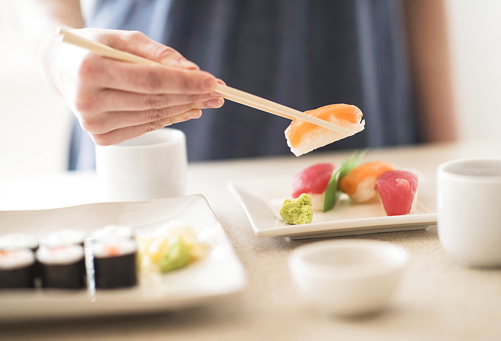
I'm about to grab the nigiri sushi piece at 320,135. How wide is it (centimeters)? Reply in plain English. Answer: A gripper closing on the nigiri sushi piece at 320,135 needs an opening of about 2.7 cm.
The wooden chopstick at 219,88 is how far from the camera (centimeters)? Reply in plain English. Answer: From the lens, the wooden chopstick at 219,88 is about 49.0 cm away.
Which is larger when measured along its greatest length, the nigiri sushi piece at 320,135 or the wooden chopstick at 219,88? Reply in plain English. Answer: In actual size, the bigger of the wooden chopstick at 219,88 and the nigiri sushi piece at 320,135 is the wooden chopstick.
